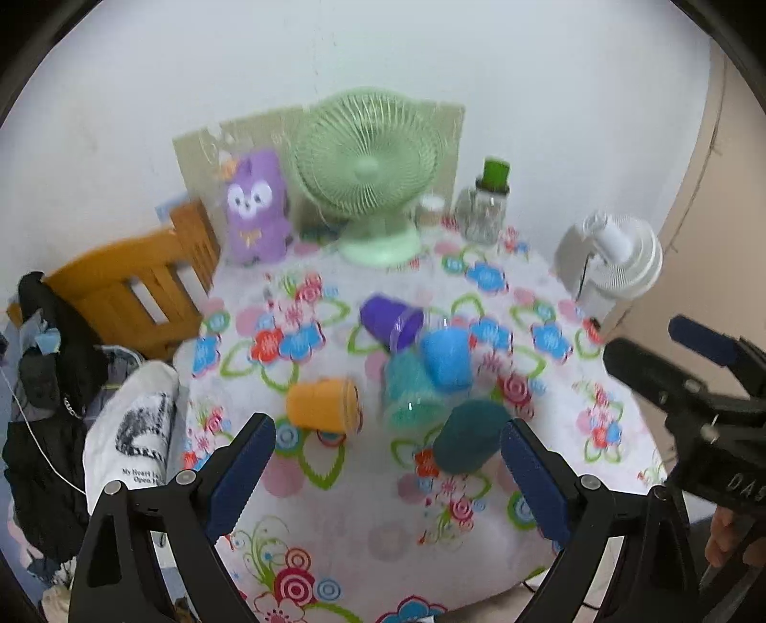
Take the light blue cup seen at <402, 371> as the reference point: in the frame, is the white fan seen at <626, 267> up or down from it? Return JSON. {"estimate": "up"}
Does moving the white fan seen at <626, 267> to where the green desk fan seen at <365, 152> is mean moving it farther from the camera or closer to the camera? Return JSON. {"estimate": "closer"}
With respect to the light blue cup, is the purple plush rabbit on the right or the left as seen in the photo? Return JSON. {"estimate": "left"}
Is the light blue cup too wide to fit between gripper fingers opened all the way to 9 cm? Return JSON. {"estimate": false}
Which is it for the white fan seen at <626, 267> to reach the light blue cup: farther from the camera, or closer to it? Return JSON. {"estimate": "closer"}
